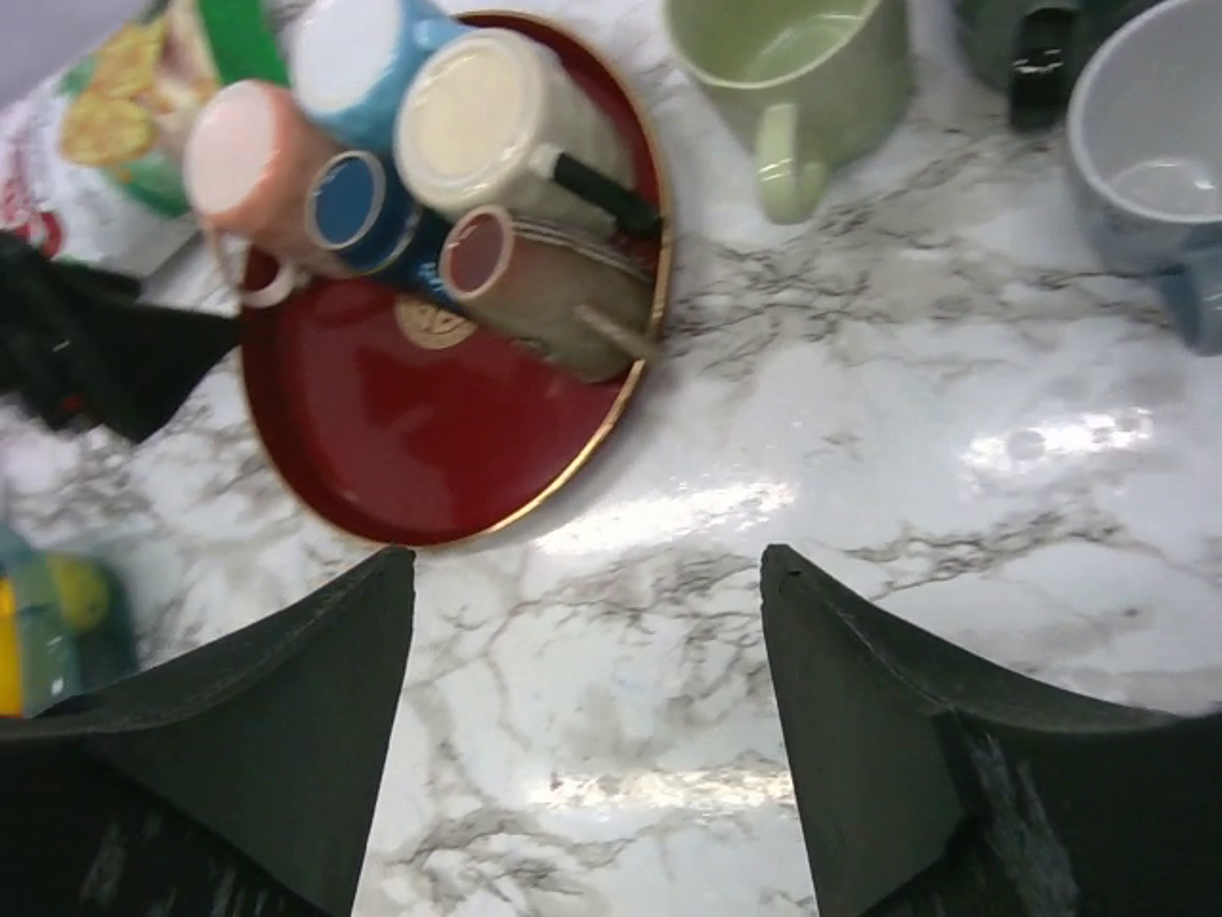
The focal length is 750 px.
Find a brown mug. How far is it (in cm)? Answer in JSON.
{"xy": [537, 281], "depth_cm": 30.9}
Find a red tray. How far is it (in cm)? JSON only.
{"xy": [413, 428], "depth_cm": 43.7}
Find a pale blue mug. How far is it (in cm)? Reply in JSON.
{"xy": [358, 52], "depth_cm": 35.6}
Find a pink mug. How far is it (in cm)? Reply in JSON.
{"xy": [252, 161], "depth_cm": 38.5}
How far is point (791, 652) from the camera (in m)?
0.12
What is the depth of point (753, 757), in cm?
33.6
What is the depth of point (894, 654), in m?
0.09
